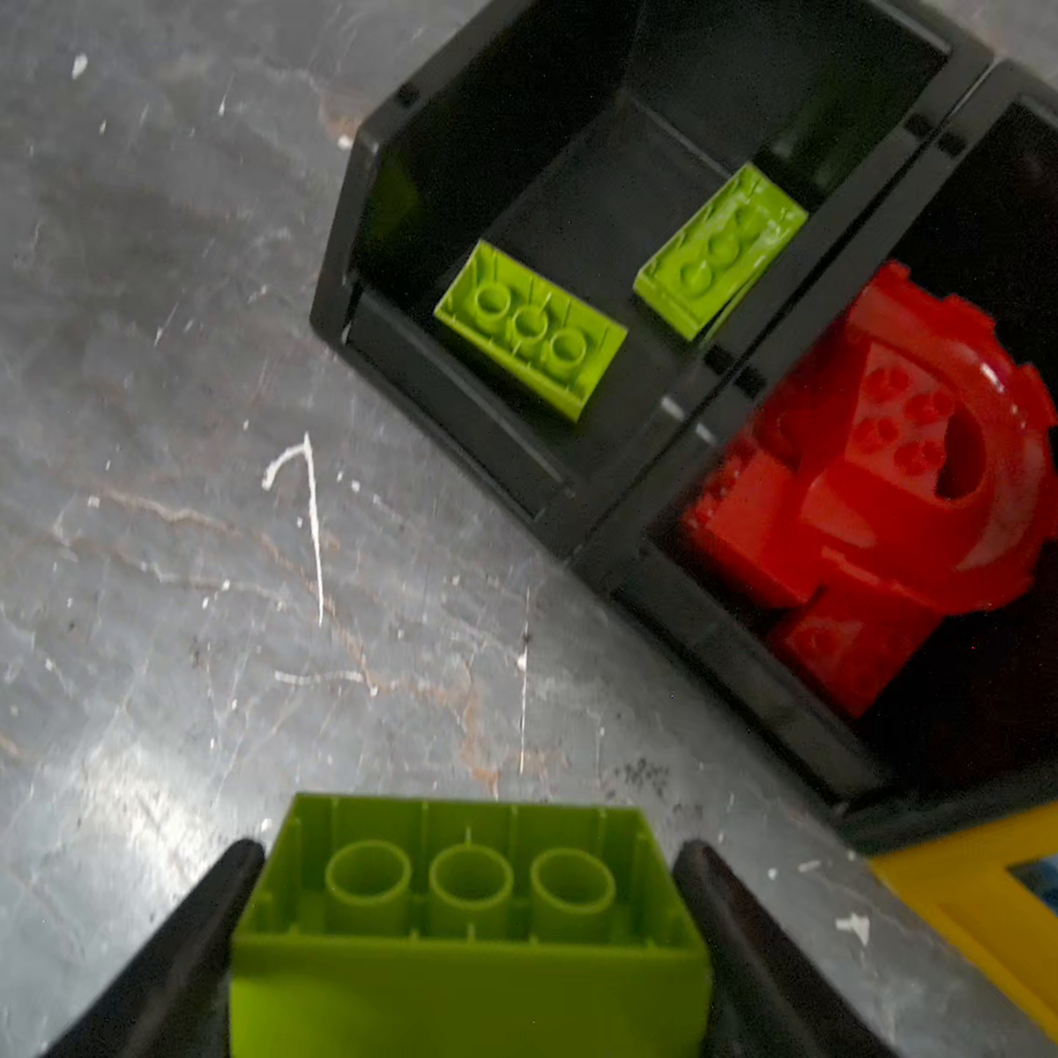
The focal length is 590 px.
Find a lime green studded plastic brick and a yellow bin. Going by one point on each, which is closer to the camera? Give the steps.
Lime green studded plastic brick: pixel (502, 953), depth ≈ 7.3 cm
Yellow bin: pixel (949, 875), depth ≈ 16.3 cm
Comparison: 7.3 < 16.3
Closer to the camera: lime green studded plastic brick
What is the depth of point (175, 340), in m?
0.244
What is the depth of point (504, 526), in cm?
22.7
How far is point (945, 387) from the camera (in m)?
0.183
